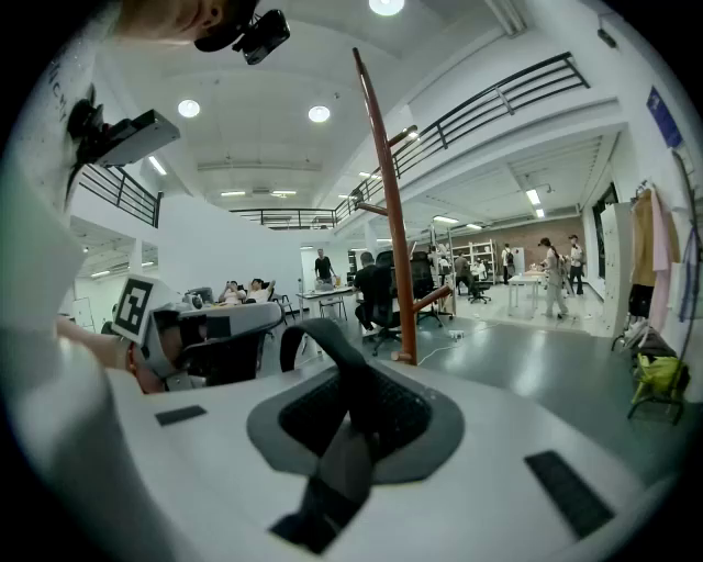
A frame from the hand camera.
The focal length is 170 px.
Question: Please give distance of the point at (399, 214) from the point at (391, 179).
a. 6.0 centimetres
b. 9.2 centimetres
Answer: b. 9.2 centimetres

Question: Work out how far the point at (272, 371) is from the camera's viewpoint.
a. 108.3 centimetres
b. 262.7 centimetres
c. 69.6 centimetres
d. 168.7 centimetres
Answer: d. 168.7 centimetres

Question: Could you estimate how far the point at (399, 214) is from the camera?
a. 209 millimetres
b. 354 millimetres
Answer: b. 354 millimetres

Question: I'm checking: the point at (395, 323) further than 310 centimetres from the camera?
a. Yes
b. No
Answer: b. No

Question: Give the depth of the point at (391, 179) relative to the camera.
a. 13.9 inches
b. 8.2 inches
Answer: a. 13.9 inches

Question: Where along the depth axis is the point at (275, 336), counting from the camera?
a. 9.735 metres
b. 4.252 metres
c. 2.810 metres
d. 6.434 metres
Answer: c. 2.810 metres

